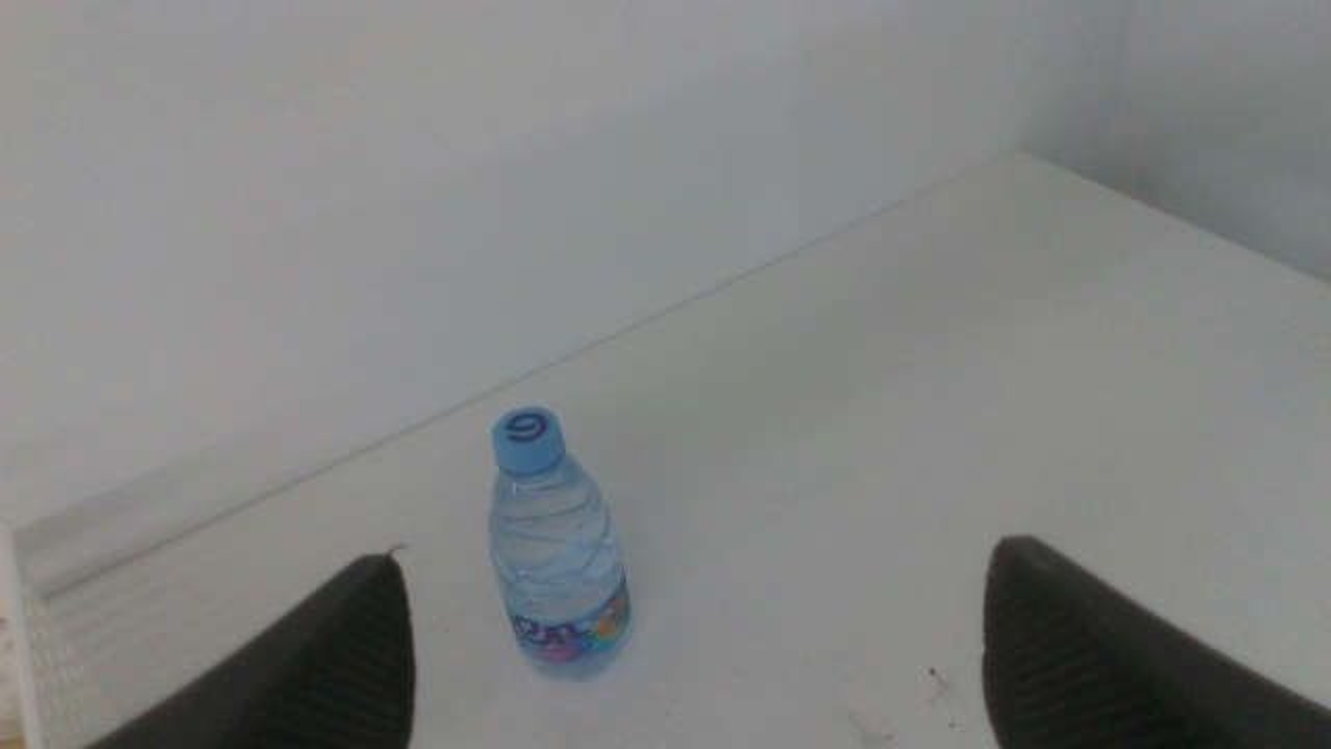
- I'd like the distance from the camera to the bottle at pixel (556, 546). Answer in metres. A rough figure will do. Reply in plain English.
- The estimated depth of the bottle at pixel (556, 546) from the camera is 0.44 metres.
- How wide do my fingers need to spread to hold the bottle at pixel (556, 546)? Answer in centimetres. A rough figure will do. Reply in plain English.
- The physical width of the bottle at pixel (556, 546) comes out to 6 centimetres.
